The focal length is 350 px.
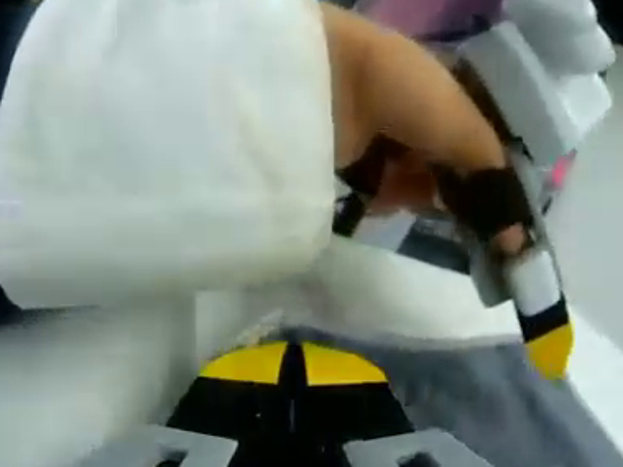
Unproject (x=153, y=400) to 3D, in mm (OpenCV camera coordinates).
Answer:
(-54, 62, 107)

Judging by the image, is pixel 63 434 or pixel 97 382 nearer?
pixel 63 434

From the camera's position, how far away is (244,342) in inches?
6.30

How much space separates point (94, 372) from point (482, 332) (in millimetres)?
335

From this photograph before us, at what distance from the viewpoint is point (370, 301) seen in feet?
0.882

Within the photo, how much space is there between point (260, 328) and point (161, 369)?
6.4 centimetres

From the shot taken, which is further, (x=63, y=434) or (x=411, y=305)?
(x=411, y=305)

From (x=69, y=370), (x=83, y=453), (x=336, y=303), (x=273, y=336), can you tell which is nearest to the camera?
(x=83, y=453)

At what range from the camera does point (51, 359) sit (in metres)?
0.092

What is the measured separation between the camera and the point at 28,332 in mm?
94

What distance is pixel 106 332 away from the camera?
0.119 m

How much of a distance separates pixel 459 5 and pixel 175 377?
1.324 feet

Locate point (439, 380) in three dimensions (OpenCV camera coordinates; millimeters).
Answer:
(82, 95, 198)

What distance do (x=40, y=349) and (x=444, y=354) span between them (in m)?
0.240

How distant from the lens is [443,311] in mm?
322

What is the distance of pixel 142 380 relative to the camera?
4.35 inches

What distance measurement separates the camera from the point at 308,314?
0.691ft

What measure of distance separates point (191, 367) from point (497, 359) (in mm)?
245

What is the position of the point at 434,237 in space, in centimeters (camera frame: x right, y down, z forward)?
(77.2, 4.1, 210.1)

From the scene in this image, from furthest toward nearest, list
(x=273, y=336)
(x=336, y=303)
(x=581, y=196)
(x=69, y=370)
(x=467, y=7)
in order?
1. (x=581, y=196)
2. (x=467, y=7)
3. (x=336, y=303)
4. (x=273, y=336)
5. (x=69, y=370)

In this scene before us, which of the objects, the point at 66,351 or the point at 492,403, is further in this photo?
the point at 492,403

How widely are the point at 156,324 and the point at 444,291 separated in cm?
32.4

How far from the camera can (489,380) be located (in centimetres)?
21.9
